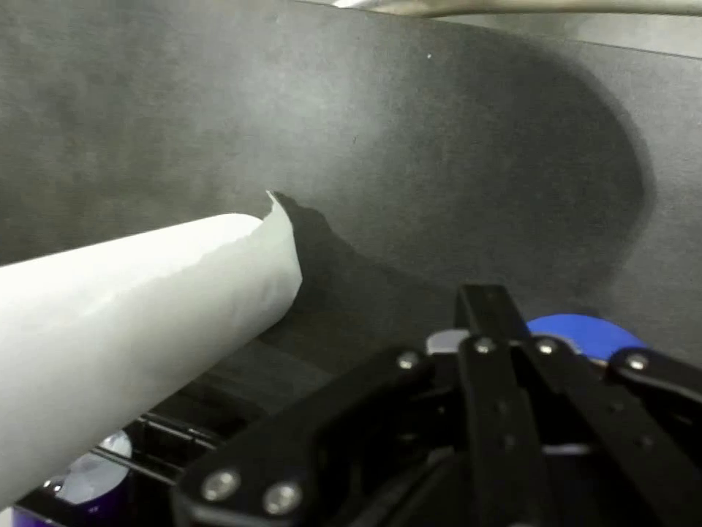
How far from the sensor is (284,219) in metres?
0.27

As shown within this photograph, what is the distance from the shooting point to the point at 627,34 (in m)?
0.29

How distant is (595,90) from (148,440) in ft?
0.85

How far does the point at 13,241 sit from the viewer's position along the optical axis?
1.129ft

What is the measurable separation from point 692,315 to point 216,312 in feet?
0.65

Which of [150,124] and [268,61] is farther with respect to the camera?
[150,124]

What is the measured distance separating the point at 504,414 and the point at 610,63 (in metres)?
0.18

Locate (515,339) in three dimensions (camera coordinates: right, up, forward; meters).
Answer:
(0.041, -0.019, 0.130)

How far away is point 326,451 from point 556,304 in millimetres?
176

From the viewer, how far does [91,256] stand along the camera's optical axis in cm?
19.0

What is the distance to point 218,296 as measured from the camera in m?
0.21

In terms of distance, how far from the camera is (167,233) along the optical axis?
22.7cm

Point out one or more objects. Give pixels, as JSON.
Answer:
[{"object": "blue tape", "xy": [590, 333]}]

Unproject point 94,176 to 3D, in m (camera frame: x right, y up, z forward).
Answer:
(-0.143, 0.049, 0.312)

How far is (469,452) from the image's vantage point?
8.4cm

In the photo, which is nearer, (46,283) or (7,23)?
(46,283)

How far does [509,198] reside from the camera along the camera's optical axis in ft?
0.78

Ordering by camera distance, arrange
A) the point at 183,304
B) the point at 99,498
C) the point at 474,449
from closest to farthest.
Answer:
the point at 474,449
the point at 183,304
the point at 99,498
